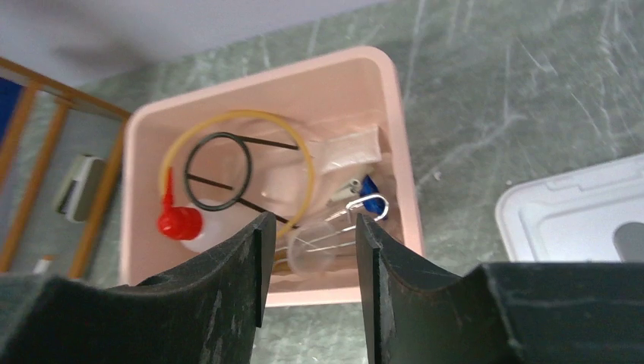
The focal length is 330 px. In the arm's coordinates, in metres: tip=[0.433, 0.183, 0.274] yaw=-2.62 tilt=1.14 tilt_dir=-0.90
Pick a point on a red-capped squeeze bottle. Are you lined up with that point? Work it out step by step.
Red-capped squeeze bottle: at (180, 222)
Where the gripper would land if it went straight down: (393, 246)
Error right in the picture ≈ -0.184 m
Error up in the picture ≈ 0.019 m
Picture right, in the arm's axes = (cos(yaw), sin(yaw)) = (cos(-2.62), sin(-2.62)) = (-0.867, -0.498)
Picture up, in the arm's axes = (-sin(yaw), cos(yaw)) = (0.498, -0.867)
Move = error right × picture right + error up × picture up = -0.184 × (-0.867, -0.498) + 0.019 × (0.498, -0.867) = (0.169, 0.075) m
Target = tip + move = (0.433, 0.183) + (0.169, 0.075) = (0.602, 0.258) m
Distance to move = √(0.169² + 0.075²) = 0.185 m
Lined up (within 0.02 m)? 0.185 ≥ 0.02, so no
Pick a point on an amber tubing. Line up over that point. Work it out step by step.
Amber tubing: at (310, 171)
Where the gripper would land if it went straight down: (393, 246)
Error right in the picture ≈ -0.090 m
Error up in the picture ≈ 0.090 m
Picture right, in the arm's axes = (cos(yaw), sin(yaw)) = (cos(-2.62), sin(-2.62)) = (-0.867, -0.498)
Picture up, in the arm's axes = (-sin(yaw), cos(yaw)) = (0.498, -0.867)
Move = error right × picture right + error up × picture up = -0.090 × (-0.867, -0.498) + 0.090 × (0.498, -0.867) = (0.123, -0.033) m
Target = tip + move = (0.433, 0.183) + (0.123, -0.033) = (0.556, 0.150) m
Distance to move = √(0.123² + (-0.033)²) = 0.127 m
Lined up to begin with (within 0.02 m)? 0.127 ≥ 0.02, so no
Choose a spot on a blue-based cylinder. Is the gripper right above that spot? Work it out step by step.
Blue-based cylinder: at (319, 246)
Where the gripper would land if it went straight down: (393, 246)
Error right in the picture ≈ -0.080 m
Error up in the picture ≈ -0.001 m
Picture right, in the arm's axes = (cos(yaw), sin(yaw)) = (cos(-2.62), sin(-2.62)) = (-0.867, -0.498)
Picture up, in the arm's axes = (-sin(yaw), cos(yaw)) = (0.498, -0.867)
Move = error right × picture right + error up × picture up = -0.080 × (-0.867, -0.498) + (-0.001) × (0.498, -0.867) = (0.069, 0.041) m
Target = tip + move = (0.433, 0.183) + (0.069, 0.041) = (0.502, 0.224) m
Distance to move = √(0.069² + 0.041²) = 0.080 m
Lined up (within 0.02 m)? 0.080 ≥ 0.02, so no
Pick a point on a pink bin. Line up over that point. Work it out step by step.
Pink bin: at (403, 152)
Where the gripper would land if it went straight down: (393, 246)
Error right in the picture ≈ 0.030 m
Error up in the picture ≈ 0.067 m
Picture right, in the arm's axes = (cos(yaw), sin(yaw)) = (cos(-2.62), sin(-2.62)) = (-0.867, -0.498)
Picture up, in the arm's axes = (-sin(yaw), cos(yaw)) = (0.498, -0.867)
Move = error right × picture right + error up × picture up = 0.030 × (-0.867, -0.498) + 0.067 × (0.498, -0.867) = (0.007, -0.073) m
Target = tip + move = (0.433, 0.183) + (0.007, -0.073) = (0.440, 0.110) m
Distance to move = √(0.007² + (-0.073)²) = 0.073 m
Lined up to begin with (within 0.02 m)? 0.073 ≥ 0.02, so no
